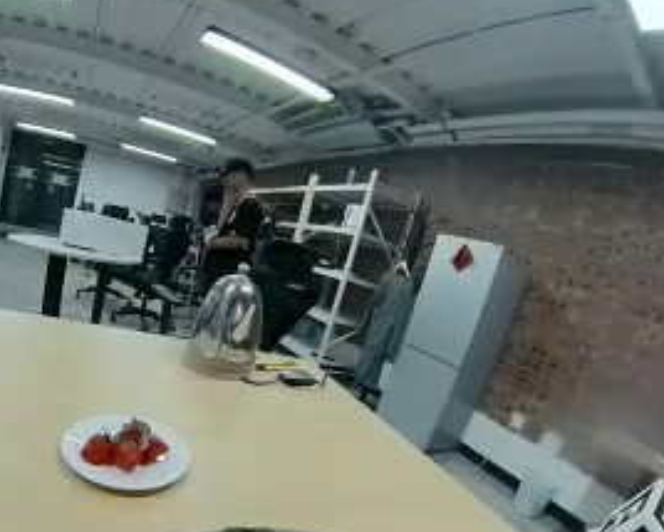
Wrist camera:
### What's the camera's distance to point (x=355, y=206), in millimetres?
3622 millimetres

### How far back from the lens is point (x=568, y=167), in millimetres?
2785 millimetres

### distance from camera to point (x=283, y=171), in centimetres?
562.0 centimetres

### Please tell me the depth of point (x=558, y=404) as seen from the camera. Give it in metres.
2.395 metres

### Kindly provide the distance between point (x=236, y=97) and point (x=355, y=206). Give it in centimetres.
205.8 centimetres

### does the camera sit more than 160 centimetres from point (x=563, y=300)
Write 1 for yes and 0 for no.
1

